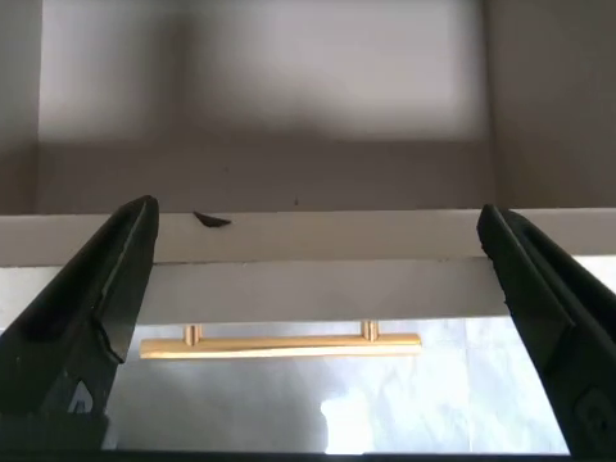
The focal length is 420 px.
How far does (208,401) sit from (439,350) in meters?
0.360

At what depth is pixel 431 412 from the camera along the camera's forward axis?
0.643 m

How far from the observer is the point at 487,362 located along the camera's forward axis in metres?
0.663

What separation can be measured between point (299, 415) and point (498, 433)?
313mm

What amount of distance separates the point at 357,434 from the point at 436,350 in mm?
175

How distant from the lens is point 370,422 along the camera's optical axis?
2.081 ft

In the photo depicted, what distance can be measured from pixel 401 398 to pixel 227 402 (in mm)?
262

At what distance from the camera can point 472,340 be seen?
0.661 metres

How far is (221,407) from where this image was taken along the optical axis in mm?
623

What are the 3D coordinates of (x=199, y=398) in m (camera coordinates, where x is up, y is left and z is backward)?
(-0.251, 0.162, -0.619)

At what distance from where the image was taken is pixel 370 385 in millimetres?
641

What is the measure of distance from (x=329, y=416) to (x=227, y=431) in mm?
154

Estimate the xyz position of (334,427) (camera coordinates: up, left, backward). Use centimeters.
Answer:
(-29.7, -3.9, -63.2)

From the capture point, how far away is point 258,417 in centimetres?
62.7

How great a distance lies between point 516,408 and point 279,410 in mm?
373

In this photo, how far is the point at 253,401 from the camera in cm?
62.8

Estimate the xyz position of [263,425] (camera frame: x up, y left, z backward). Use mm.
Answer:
(-293, 67, -627)

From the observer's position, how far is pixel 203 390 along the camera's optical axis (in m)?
0.619
